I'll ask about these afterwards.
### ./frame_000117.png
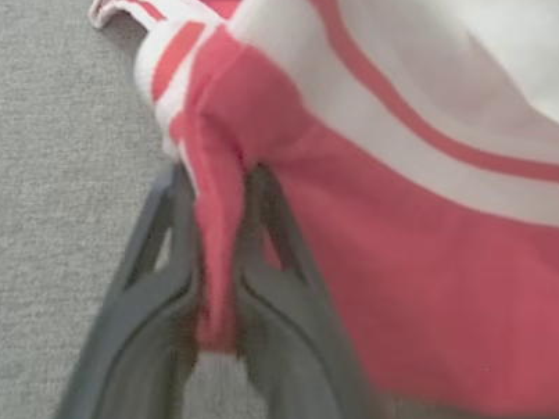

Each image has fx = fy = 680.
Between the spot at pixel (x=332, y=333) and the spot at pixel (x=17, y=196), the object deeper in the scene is the spot at pixel (x=17, y=196).
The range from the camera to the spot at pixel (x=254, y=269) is 8.4cm.
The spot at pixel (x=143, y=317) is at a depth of 7.6cm.
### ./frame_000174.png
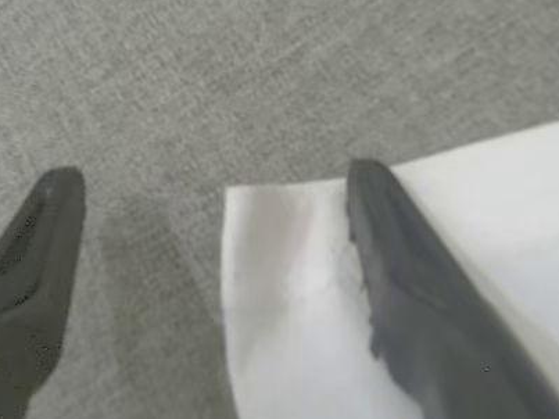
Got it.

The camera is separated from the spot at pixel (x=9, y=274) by 8.2cm.
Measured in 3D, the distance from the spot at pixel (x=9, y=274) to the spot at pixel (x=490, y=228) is 6.3cm.
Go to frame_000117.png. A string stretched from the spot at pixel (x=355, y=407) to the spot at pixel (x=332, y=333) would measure 0.9cm.
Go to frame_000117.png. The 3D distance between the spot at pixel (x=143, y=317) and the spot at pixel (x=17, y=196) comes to 11.5cm.
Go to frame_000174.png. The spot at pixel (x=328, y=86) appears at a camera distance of 10.6cm.
